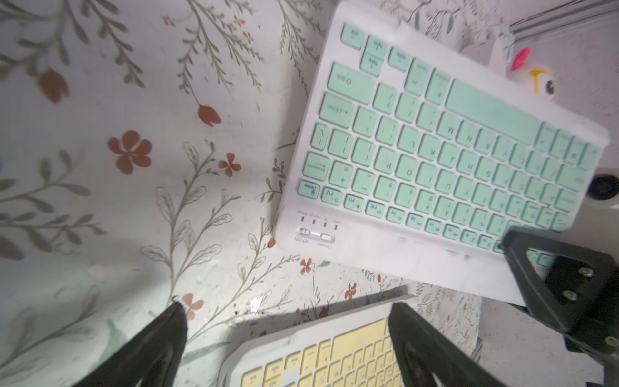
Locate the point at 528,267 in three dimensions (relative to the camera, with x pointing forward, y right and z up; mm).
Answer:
(169, 182, -56)

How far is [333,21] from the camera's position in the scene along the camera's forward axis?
118 millimetres

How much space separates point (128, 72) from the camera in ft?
0.29

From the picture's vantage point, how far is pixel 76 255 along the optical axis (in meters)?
0.08

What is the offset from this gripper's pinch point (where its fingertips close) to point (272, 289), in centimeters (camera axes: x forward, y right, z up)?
(4.1, -1.5, -0.7)

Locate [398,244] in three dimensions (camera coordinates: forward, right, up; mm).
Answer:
(156, 74, -36)

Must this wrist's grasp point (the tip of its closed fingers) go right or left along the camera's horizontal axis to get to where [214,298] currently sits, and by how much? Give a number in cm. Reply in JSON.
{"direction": "left", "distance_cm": 4.4}

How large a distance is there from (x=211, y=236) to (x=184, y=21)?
0.312ft

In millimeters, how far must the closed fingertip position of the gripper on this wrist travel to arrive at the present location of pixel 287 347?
63

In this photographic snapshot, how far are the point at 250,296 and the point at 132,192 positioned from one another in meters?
0.08

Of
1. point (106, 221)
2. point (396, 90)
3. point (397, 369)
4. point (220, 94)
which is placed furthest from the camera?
point (397, 369)

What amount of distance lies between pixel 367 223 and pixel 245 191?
8.3 centimetres

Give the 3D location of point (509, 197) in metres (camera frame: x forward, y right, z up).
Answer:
(0.167, 0.165, -0.005)

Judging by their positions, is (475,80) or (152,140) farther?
(475,80)

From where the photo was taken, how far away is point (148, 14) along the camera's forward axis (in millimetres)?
90

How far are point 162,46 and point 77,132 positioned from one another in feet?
0.15

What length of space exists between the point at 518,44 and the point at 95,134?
2.602 ft

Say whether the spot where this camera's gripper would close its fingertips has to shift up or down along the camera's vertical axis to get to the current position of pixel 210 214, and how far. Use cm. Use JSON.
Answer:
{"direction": "up", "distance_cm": 3.9}

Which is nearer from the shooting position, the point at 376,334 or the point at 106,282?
the point at 106,282

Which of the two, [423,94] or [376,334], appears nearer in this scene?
[423,94]

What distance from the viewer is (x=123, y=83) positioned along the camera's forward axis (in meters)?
0.09

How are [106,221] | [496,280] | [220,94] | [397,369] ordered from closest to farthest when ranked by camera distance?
[106,221] → [220,94] → [496,280] → [397,369]

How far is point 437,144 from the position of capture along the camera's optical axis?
147 mm

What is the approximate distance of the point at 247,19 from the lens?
0.11m

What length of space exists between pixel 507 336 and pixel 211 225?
72.5 cm

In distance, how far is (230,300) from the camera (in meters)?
0.12

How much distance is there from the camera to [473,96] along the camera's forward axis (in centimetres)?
14.7
